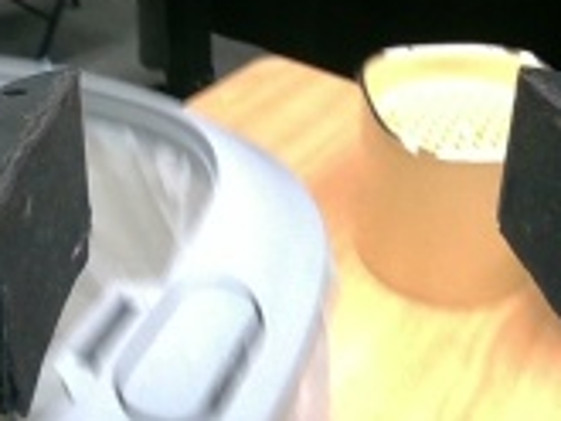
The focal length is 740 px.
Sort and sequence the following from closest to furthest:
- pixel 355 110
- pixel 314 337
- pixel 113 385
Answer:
pixel 113 385, pixel 314 337, pixel 355 110

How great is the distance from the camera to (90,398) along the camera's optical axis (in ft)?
0.493

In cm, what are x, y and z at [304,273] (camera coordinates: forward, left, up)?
(18.5, -0.6, -1.5)

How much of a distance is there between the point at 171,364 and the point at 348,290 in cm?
38.0

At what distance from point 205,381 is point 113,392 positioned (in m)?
0.019

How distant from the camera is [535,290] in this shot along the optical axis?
53.4 cm

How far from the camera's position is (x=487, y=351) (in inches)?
19.35

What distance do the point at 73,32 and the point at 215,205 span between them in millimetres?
2191

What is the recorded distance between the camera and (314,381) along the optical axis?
0.600 ft

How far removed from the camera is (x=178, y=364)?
6.24 inches

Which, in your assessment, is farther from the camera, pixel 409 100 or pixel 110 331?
pixel 409 100

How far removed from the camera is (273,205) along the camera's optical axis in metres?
0.201

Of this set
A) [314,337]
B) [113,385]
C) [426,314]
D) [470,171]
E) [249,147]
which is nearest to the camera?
[113,385]

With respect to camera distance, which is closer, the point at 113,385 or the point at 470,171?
the point at 113,385

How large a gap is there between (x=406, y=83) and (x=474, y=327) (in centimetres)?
17.7

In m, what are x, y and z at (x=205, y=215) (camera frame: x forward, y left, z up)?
(0.195, 0.020, -0.001)

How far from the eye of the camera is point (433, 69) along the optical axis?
54.6 centimetres

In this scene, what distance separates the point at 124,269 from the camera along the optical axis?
0.916 ft

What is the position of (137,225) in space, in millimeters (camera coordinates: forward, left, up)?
(264, 51, -5)

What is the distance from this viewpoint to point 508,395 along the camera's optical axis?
1.521ft

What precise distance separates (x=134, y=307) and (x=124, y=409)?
0.097 feet

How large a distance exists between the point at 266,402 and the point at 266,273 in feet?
0.113

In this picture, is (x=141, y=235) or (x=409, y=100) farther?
(x=409, y=100)
